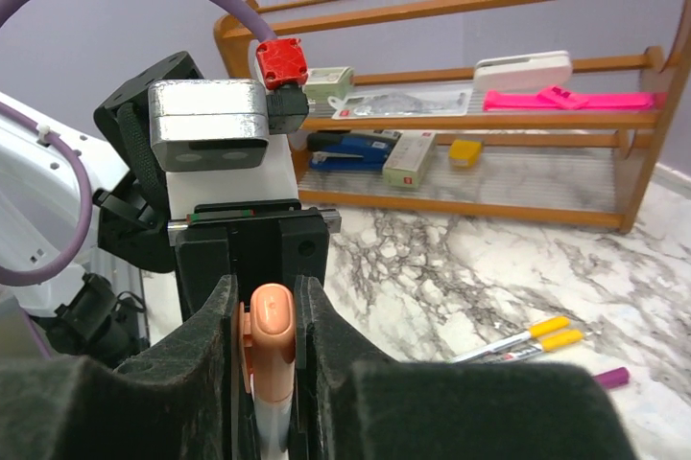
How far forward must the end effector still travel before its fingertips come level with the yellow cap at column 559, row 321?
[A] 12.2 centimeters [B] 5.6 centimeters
A
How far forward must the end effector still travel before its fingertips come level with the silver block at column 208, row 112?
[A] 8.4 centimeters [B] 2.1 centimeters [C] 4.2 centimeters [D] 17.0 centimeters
C
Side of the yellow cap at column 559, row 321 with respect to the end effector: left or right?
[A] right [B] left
A
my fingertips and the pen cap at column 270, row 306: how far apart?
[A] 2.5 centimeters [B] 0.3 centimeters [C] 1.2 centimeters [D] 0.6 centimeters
A
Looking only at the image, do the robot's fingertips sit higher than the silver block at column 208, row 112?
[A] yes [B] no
B
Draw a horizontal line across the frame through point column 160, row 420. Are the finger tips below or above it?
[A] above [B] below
A
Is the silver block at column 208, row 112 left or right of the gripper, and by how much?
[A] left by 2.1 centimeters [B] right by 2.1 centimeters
A
